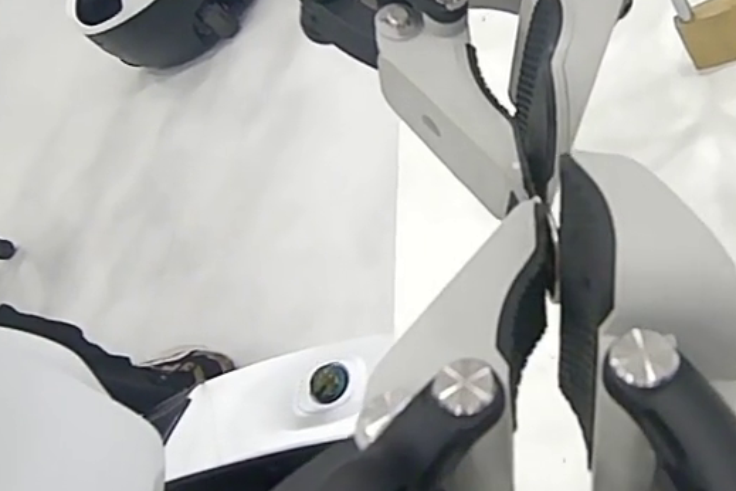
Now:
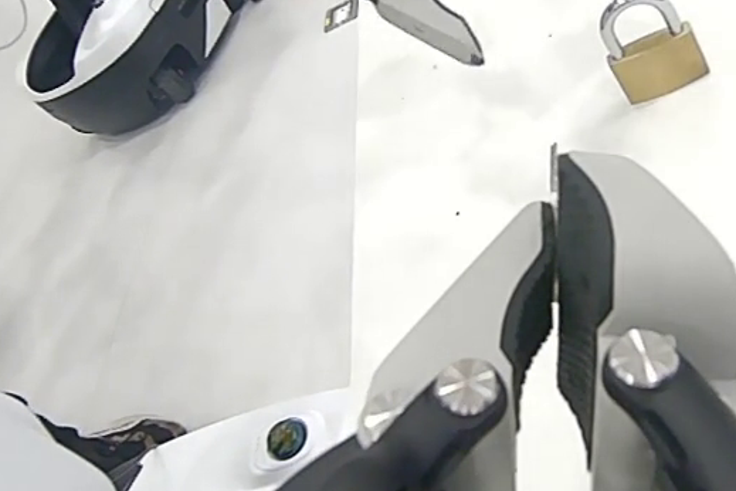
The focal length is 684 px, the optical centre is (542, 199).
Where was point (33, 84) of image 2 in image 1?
[82, 16]
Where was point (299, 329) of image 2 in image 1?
[341, 270]
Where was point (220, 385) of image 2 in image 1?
[267, 318]
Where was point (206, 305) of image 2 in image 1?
[250, 242]
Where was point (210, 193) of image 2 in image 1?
[255, 130]
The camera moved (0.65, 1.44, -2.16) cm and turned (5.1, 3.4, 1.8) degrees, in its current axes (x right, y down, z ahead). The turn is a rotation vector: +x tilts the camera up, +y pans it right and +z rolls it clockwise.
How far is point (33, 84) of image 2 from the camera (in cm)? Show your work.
Match in image 1: (82, 16)
Lens distortion: too large to triangulate
Estimated depth ~ 189.5 cm
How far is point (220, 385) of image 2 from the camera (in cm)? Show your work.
Match in image 1: (267, 318)
Lens distortion: too large to triangulate
Estimated depth ~ 127.8 cm
